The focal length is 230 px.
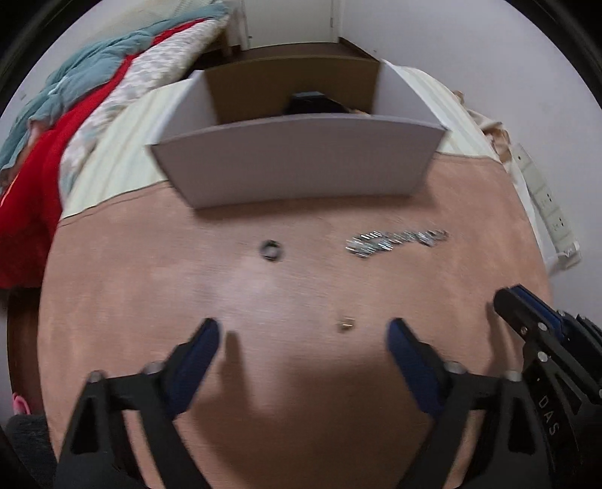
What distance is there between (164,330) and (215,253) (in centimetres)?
6.6

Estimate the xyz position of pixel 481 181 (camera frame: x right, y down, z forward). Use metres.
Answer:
(0.192, -0.080, 0.183)

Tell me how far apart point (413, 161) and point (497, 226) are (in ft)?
0.390

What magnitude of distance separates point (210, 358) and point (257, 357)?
0.035 meters

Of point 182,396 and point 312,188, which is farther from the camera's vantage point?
point 312,188

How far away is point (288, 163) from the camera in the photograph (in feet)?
0.439

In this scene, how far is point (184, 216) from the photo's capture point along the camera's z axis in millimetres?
166

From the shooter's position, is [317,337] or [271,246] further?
[271,246]

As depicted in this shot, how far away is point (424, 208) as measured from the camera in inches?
6.55

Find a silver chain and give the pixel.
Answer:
[396, 239]

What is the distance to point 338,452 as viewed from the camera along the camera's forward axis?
9.9 cm

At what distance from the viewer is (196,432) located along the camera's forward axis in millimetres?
103

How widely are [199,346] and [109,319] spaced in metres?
0.121

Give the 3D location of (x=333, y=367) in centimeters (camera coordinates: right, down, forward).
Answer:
(1.8, 6.5, 12.2)

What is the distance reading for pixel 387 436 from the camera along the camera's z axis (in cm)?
10.2

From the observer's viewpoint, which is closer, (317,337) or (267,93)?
(317,337)

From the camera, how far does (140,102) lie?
271 mm

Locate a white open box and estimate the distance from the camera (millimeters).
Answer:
(294, 161), 133 millimeters

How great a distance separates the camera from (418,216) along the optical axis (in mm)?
163
